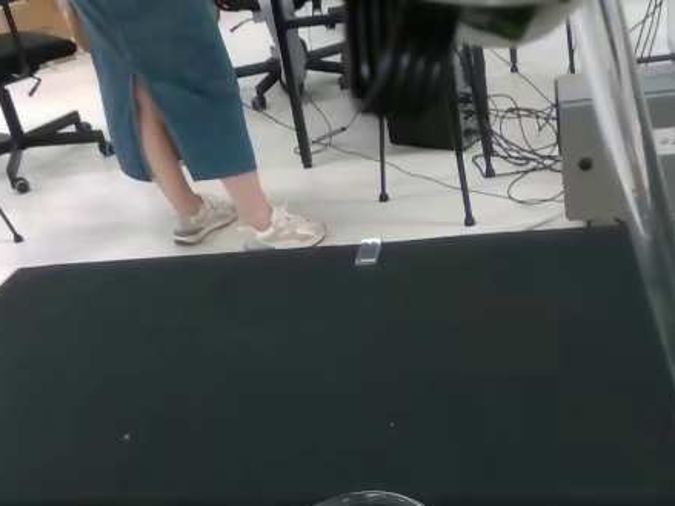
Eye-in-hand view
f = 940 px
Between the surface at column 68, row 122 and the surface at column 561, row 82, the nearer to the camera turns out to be the surface at column 561, row 82.
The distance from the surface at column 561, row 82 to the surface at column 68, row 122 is 234 cm.
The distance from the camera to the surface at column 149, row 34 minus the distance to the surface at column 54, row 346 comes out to 155 cm.
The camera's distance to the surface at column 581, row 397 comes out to 58 cm.
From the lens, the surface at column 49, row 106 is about 439 cm away.
